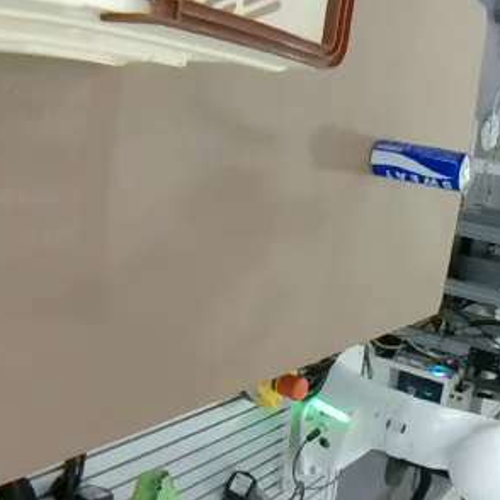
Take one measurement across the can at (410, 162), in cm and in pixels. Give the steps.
Actual span: about 13.3 cm
Edge pixels: (371, 156), (469, 173)
Apparent span = sqrt((469 - 371)^2 + (173 - 156)^2) = 99 px
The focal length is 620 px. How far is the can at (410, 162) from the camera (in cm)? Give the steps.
Depth = focal length * actual span / apparent span = 620 * 13.3 / 99 = 83.3 cm
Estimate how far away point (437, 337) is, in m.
2.95
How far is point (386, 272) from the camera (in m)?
0.94
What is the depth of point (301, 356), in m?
0.80
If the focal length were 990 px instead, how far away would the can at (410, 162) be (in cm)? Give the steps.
Depth = focal length * actual span / apparent span = 990 * 13.3 / 99 = 133.0 cm
